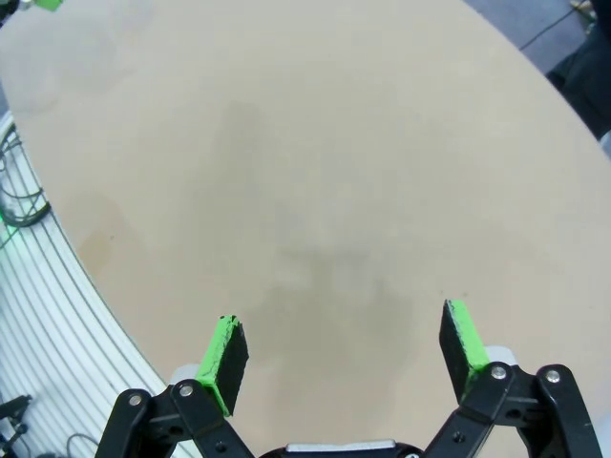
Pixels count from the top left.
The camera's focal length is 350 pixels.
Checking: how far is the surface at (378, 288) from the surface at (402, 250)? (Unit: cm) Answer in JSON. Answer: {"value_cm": 4.4}
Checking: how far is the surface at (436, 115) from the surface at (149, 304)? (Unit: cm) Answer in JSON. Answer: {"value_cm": 36.9}
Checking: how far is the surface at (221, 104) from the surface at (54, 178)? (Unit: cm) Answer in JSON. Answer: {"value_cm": 23.2}
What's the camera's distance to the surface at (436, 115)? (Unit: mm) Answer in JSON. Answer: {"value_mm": 348}
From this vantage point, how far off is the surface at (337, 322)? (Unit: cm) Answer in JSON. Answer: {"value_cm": 32.4}
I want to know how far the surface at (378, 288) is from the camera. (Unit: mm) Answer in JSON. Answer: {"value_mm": 328}
